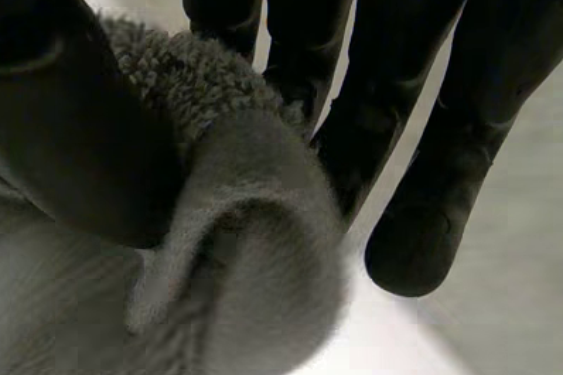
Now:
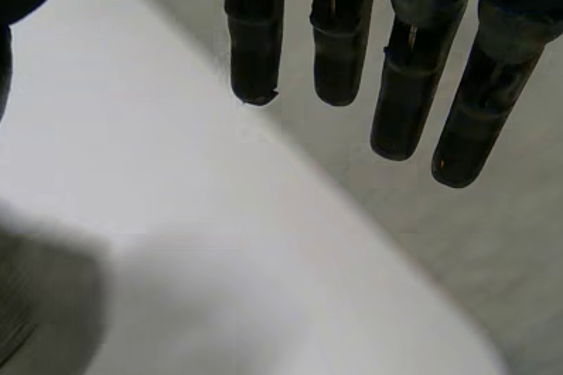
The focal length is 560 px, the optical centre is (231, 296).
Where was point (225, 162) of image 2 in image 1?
out of view
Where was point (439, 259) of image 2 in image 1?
out of view
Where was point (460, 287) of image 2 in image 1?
out of view
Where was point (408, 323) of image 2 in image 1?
out of view
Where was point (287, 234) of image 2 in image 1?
out of view
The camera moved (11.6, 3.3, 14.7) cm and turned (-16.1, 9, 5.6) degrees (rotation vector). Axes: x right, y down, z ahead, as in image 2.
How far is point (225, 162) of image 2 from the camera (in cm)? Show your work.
In image 1: out of view, so can't triangulate
Estimated depth: about 42.1 cm
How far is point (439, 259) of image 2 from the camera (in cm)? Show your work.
In image 1: out of view, so can't triangulate
Estimated depth: about 54.6 cm
